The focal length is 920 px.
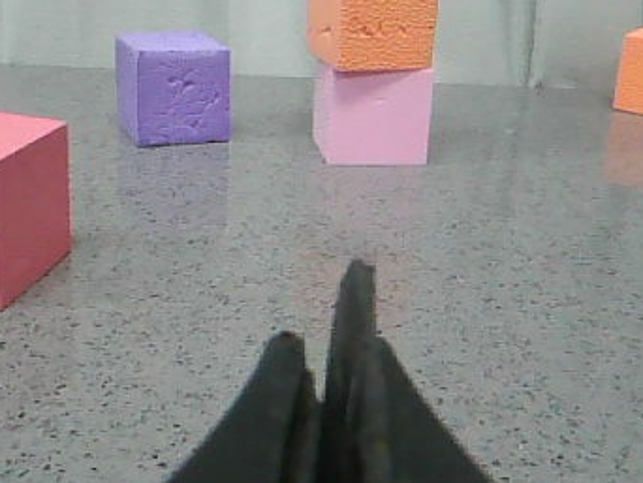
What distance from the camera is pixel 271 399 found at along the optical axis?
3.86 inches

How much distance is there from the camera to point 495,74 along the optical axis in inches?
30.89

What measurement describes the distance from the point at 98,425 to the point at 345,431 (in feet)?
0.70

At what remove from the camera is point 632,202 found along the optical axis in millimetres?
520

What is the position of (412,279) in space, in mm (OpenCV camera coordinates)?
(40, 16, 406)

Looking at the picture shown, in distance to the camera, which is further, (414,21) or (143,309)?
(414,21)

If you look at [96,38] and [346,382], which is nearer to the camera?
[346,382]

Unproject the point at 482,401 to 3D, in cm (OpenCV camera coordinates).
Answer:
(5.5, 5.4, 31.8)

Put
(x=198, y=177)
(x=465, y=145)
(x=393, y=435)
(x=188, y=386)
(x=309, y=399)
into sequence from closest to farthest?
1. (x=393, y=435)
2. (x=309, y=399)
3. (x=188, y=386)
4. (x=198, y=177)
5. (x=465, y=145)

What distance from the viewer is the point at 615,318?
0.38m

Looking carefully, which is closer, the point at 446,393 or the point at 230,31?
the point at 446,393

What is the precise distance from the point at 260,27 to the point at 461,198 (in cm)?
32.6

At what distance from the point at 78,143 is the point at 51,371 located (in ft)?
0.90

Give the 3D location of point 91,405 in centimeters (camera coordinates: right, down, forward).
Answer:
(-7.5, 5.3, 30.6)

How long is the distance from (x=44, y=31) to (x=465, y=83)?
355 millimetres

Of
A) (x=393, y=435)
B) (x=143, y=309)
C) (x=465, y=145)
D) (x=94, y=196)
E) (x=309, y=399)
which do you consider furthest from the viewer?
(x=465, y=145)

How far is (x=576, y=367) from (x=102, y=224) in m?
0.23

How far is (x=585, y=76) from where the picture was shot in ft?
2.58

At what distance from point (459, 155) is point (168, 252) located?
0.782 ft

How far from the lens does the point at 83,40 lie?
2.496 feet

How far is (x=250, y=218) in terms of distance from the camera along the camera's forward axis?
1.530ft

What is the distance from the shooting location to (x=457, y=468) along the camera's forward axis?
82 millimetres

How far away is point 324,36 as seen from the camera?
0.54 metres
